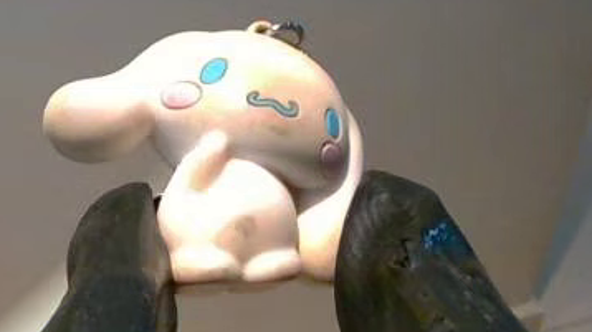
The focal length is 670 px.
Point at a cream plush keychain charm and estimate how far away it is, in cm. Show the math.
Pixel: (238, 109)
Opposite edges: (200, 31), (206, 281)
Size in pixels = sqrt((206 - 200)^2 + (281 - 31)^2) = 250 px
Actual size ≈ 3.7 cm
Distance = focal length * actual size / size in pixels = 670 * 3.7 / 250 = 9.9 cm
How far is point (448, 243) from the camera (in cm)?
7.6
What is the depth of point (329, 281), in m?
0.096
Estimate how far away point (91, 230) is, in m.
0.086
